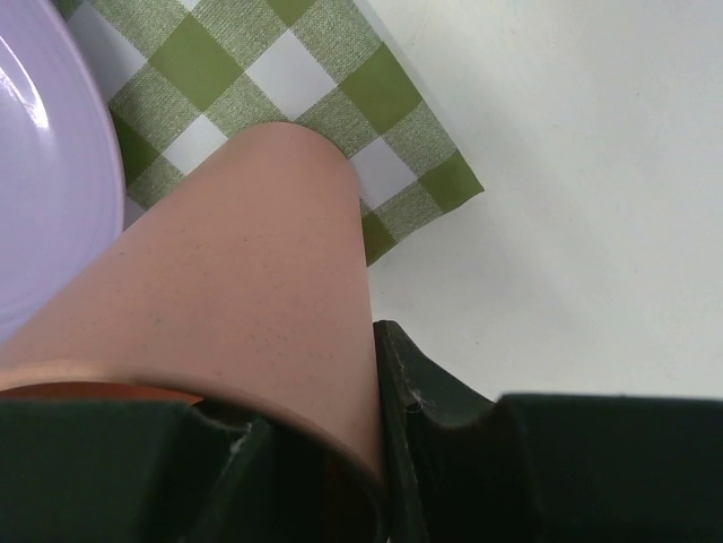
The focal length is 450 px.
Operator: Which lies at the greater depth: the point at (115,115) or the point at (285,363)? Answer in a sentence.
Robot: Between the point at (115,115) and the point at (285,363), the more distant from the lens is the point at (115,115).
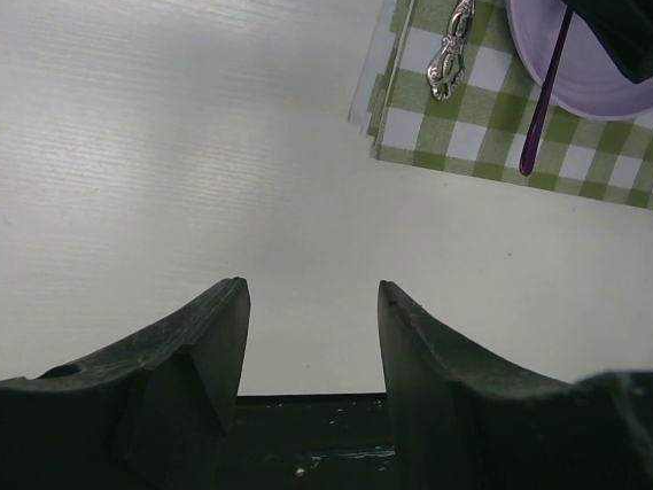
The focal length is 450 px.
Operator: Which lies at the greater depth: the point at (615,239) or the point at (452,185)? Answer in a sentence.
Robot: Between the point at (615,239) and the point at (452,185), the more distant from the lens is the point at (615,239).
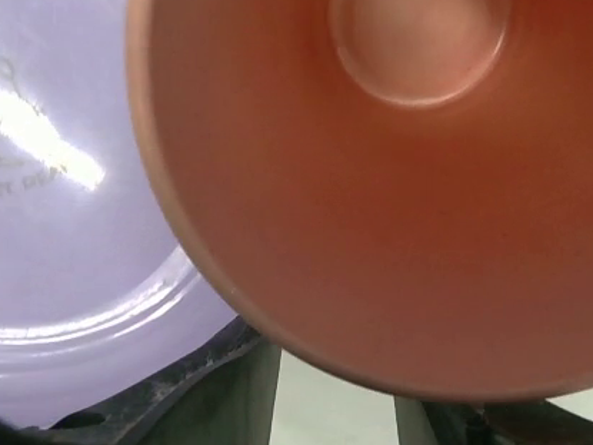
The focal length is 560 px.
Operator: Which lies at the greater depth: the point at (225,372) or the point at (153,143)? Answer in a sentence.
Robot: Between the point at (225,372) and the point at (153,143), the more distant from the lens is the point at (225,372).
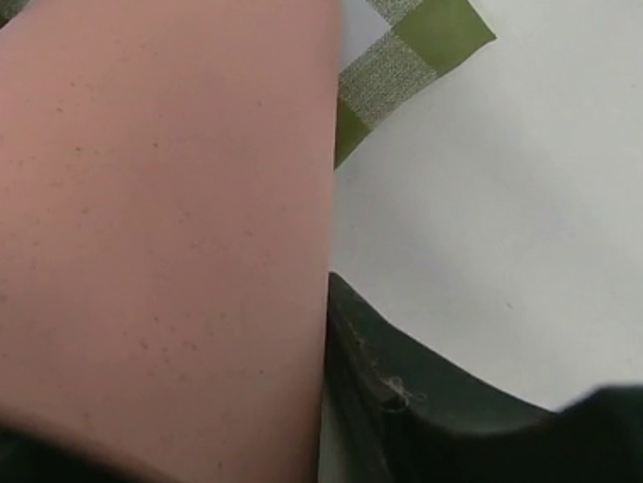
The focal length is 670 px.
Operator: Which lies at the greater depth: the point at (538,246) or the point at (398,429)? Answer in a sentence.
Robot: Between the point at (538,246) and the point at (398,429), the more distant from the lens is the point at (538,246).
